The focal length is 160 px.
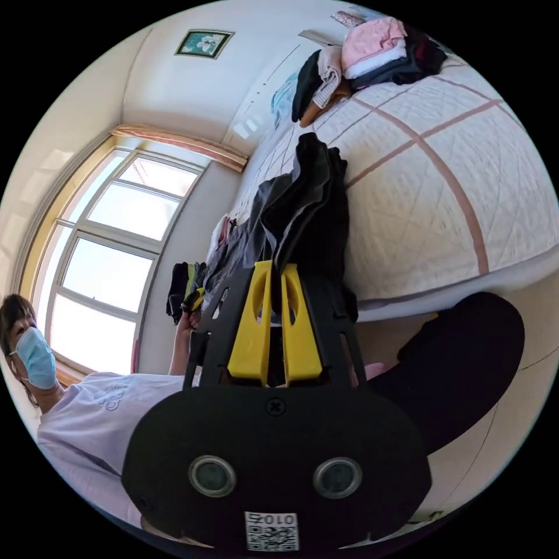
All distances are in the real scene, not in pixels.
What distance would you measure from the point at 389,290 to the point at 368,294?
2.9 cm

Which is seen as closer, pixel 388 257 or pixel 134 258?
pixel 388 257

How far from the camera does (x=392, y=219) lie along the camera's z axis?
0.499 feet

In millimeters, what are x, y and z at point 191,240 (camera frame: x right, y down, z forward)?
(-886, -447, 1454)

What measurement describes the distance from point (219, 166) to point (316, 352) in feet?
8.315

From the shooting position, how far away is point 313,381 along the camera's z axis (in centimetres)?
6.1

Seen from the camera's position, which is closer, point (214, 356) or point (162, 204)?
point (214, 356)

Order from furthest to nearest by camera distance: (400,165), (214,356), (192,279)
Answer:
(192,279) → (400,165) → (214,356)

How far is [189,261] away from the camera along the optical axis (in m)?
1.412

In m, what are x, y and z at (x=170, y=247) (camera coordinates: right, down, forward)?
(-1.068, -0.362, 1.354)

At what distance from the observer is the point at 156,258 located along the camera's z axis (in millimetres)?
1369

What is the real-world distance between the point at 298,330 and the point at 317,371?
21 mm

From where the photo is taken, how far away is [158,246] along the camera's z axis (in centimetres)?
140.6

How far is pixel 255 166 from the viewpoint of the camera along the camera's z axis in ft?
3.962

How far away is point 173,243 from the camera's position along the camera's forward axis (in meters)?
1.374

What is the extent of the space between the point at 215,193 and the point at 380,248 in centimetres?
205.1

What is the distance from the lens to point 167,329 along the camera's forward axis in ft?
4.151

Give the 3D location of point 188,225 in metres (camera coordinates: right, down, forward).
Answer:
(-0.954, -0.623, 1.475)

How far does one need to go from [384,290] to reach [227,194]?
2058 millimetres

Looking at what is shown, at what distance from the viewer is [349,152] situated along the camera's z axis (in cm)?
22.4

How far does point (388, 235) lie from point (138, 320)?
181.8cm

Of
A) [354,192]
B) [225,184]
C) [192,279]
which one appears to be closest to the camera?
[354,192]

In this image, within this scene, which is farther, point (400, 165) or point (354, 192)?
point (354, 192)
